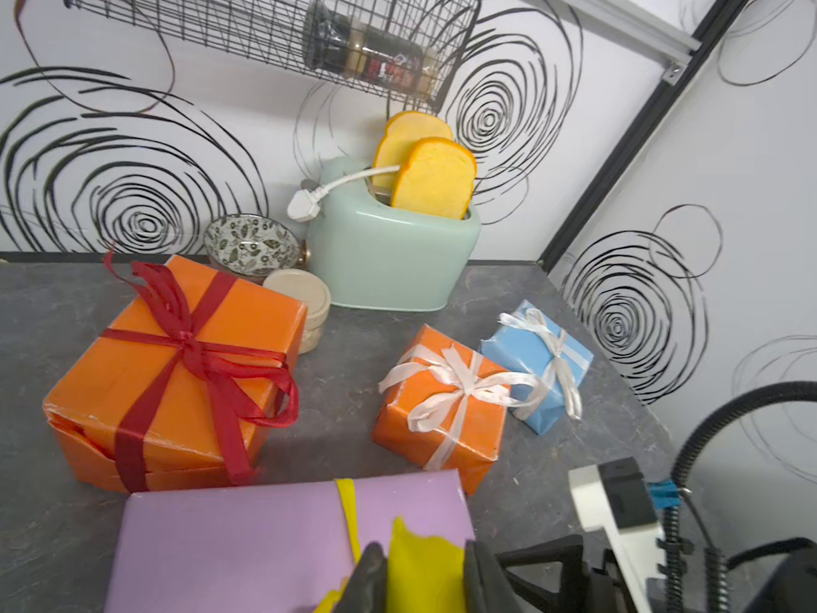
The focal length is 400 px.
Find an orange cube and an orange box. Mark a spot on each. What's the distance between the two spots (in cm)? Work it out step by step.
Orange cube: pixel (480, 448), depth ≈ 43.4 cm
Orange box: pixel (257, 313), depth ≈ 39.8 cm
Difference across the image ≈ 26.2 cm
Depth difference = 43.4 - 39.8 = 3.6 cm
Total distance = √(difference across the image² + depth difference²) = √(26.2² + 3.6²) = 26.4 cm
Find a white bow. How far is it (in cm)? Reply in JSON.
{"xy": [458, 379], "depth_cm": 47.0}
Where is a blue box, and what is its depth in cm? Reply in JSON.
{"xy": [519, 349], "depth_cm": 55.7}
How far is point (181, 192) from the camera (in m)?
0.530
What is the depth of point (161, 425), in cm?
30.3
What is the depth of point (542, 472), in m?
0.541
